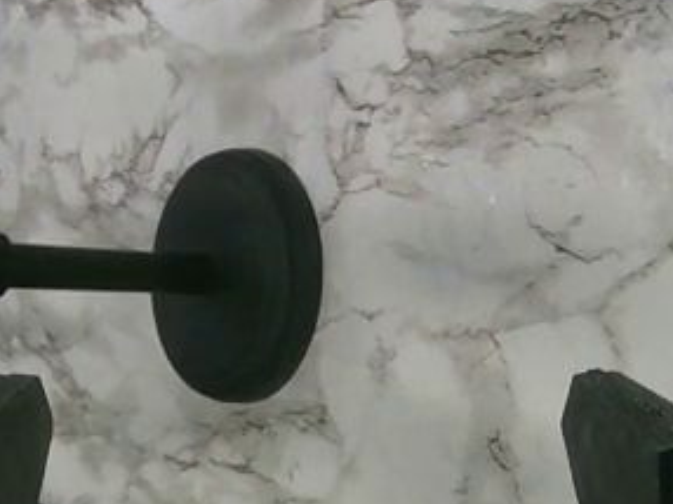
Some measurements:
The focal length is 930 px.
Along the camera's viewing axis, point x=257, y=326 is 374 mm out.
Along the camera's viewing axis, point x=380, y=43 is 347 mm out.
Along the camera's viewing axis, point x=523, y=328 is 291 mm out.
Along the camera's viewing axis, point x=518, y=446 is 290 mm out.
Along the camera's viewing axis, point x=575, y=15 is 282 mm out.
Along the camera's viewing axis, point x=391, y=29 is 342 mm out.
